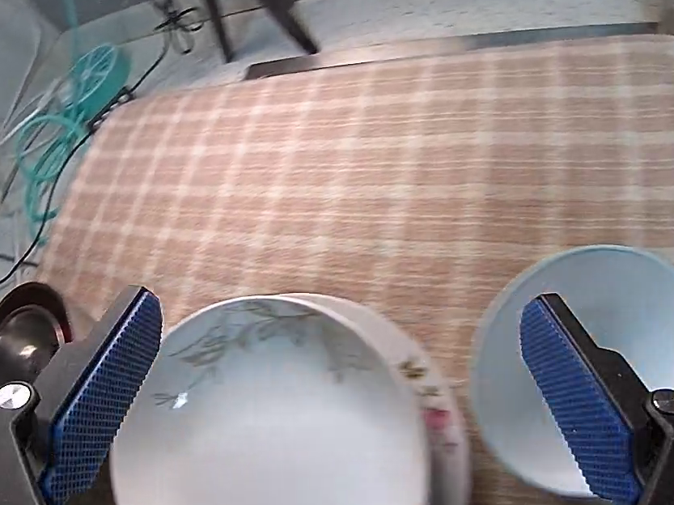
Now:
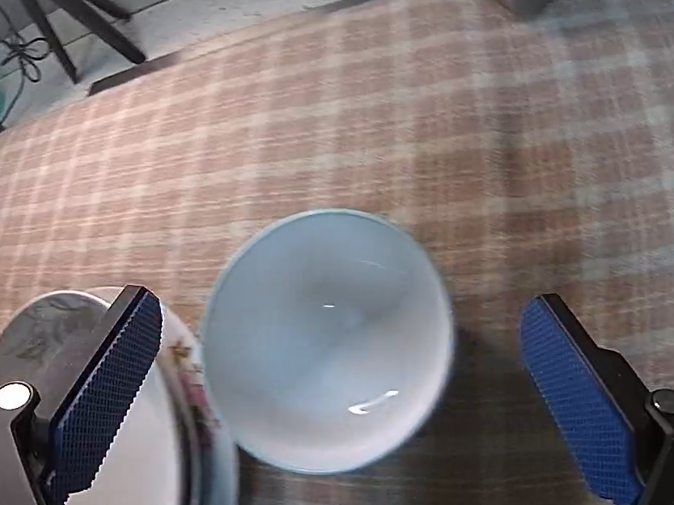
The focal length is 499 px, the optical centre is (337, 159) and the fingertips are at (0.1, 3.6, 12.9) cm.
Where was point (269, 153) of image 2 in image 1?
[494, 175]
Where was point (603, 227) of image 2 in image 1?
out of view
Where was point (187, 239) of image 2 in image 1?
[400, 251]
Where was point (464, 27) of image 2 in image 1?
out of view
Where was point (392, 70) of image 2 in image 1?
[615, 112]
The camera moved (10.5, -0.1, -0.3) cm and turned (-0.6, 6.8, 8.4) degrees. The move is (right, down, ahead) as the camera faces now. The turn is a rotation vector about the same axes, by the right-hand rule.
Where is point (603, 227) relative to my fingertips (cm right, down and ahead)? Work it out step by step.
Same point in image 1: out of view, so can't triangulate
Depth by eye ≈ 21.6 cm
Right of the camera ≈ 12.9 cm
Down from the camera ≈ 3.3 cm
From the fingertips = (right, down, depth) − fingertips = (12.9, 3.3, 21.6) − (0.1, 3.6, 12.9) = (12.8, -0.3, 8.7) cm
Would the fingertips close on that exact spot? no
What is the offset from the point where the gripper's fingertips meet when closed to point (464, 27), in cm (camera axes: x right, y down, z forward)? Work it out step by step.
Same point in image 1: out of view, so can't triangulate
Depth by eye ≈ 30.4 cm
Right of the camera ≈ 8.1 cm
Down from the camera ≈ -8.4 cm
From the fingertips = (right, down, depth) − fingertips = (8.1, -8.4, 30.4) − (0.1, 3.6, 12.9) = (8.0, -12.0, 17.5) cm
Would the fingertips close on that exact spot? no
